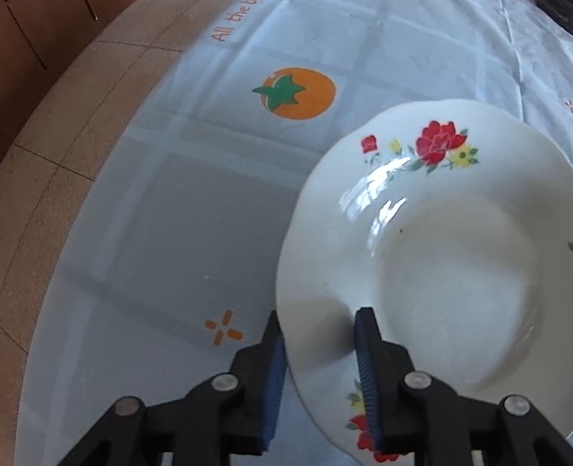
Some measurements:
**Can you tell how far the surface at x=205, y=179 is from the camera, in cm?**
About 19.7 centimetres.

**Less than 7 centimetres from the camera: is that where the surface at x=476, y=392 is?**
nope

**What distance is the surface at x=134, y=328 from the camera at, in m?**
Approximately 0.168 metres.

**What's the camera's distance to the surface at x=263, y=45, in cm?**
Roughly 23.8 centimetres from the viewpoint.

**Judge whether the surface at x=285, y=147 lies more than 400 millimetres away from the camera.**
nope

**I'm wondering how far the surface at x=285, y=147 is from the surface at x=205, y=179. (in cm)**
Roughly 5.3 centimetres.

